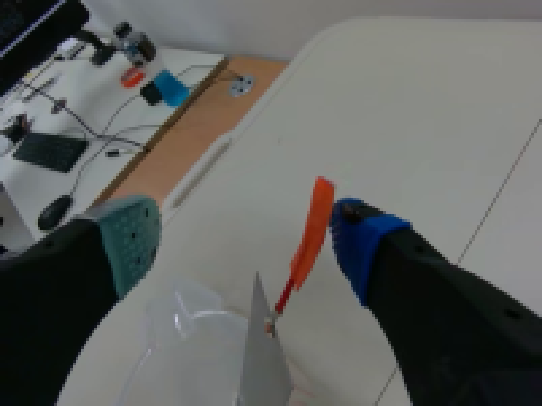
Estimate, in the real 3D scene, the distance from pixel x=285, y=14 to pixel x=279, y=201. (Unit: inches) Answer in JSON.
{"result_in": 20.9}
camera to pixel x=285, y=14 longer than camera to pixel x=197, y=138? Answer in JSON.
{"result": false}
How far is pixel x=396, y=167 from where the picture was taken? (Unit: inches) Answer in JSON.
{"result_in": 11.1}
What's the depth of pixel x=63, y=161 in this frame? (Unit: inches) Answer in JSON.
{"result_in": 37.2}
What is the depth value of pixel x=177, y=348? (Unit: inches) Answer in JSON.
{"result_in": 10.9}
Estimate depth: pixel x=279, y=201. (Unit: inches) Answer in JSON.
{"result_in": 12.3}
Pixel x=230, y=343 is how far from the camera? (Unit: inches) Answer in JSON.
{"result_in": 10.3}
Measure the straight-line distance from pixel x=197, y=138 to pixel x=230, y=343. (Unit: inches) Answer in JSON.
{"result_in": 23.9}
